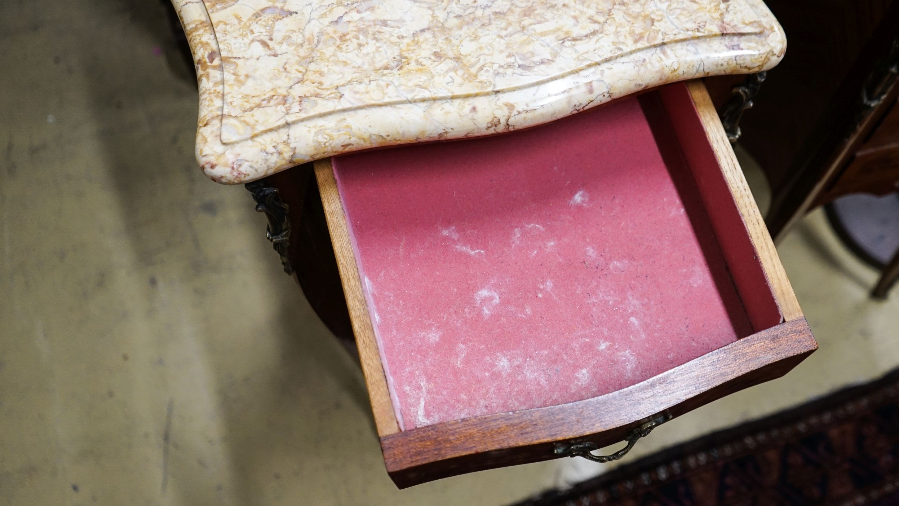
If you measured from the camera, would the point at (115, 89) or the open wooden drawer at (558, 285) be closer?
open wooden drawer at (558, 285)
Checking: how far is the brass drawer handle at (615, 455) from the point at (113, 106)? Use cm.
76.9
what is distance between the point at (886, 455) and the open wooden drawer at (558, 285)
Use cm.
53.8
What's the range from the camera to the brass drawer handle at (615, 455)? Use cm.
67.3
